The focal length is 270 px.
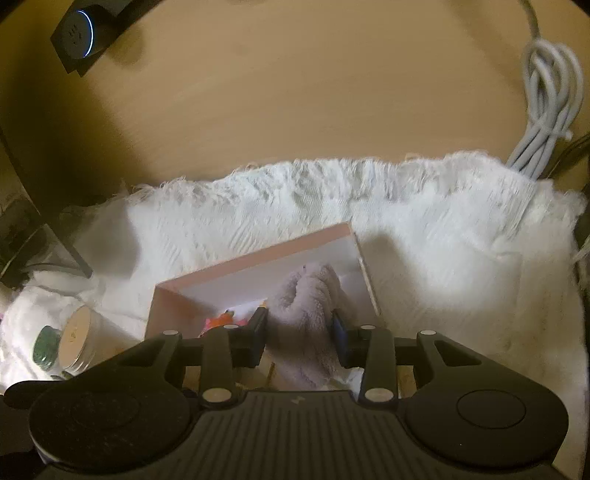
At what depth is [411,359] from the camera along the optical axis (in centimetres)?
8.2

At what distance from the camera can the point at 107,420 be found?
0.039 m

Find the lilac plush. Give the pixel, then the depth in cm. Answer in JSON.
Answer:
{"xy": [309, 306], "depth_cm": 12.1}

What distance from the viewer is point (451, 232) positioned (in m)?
0.227

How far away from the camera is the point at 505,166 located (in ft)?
0.557

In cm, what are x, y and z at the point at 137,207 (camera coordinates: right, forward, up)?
(-21.3, 31.0, 5.7)

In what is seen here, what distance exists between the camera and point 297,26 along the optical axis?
15.9 centimetres

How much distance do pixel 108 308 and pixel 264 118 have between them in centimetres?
36.5

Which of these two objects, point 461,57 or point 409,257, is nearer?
point 461,57

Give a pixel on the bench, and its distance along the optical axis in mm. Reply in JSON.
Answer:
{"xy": [295, 92], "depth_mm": 207}

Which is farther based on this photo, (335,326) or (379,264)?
(379,264)

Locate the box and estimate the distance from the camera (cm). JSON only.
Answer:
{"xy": [254, 259], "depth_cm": 22.8}

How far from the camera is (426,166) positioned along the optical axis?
216 mm

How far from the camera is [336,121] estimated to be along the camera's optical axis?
22.0 cm

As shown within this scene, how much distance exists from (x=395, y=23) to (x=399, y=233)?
0.610 feet

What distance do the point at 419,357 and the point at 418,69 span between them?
7.83 inches

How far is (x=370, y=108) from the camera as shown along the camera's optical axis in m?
0.201

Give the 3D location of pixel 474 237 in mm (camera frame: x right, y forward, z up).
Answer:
(157, 213, 13)

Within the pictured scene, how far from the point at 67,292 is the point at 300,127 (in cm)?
49.4
